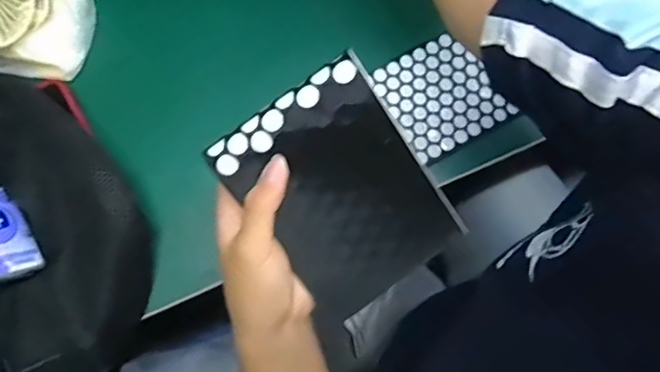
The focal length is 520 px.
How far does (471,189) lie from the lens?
62.4 centimetres

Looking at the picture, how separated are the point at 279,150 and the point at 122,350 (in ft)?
0.827

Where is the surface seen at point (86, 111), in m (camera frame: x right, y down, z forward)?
(-0.220, -0.067, 0.468)

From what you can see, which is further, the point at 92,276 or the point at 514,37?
the point at 92,276

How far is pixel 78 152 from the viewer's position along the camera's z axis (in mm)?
400

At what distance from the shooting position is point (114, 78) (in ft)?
1.622

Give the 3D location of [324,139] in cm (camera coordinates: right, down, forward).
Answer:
(-0.3, -2.6, 28.8)

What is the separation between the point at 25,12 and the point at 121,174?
0.154 metres

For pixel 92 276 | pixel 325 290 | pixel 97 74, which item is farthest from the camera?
pixel 97 74

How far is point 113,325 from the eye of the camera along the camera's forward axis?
16.22 inches

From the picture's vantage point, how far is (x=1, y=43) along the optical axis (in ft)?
1.337

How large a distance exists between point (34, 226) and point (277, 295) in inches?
9.67

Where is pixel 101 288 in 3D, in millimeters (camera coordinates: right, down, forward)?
(-179, 80, 405)

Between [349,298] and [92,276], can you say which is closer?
[349,298]

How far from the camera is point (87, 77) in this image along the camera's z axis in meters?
0.471

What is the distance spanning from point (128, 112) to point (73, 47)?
0.255 feet

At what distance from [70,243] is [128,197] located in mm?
55

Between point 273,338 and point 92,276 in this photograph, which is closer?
point 273,338

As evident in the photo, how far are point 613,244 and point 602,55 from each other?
0.312 feet

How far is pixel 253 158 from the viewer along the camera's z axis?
291mm

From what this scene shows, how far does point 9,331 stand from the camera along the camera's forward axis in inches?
16.47

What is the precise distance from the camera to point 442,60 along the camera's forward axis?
18.31 inches

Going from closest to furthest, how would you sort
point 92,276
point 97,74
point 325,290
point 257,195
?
point 257,195, point 325,290, point 92,276, point 97,74
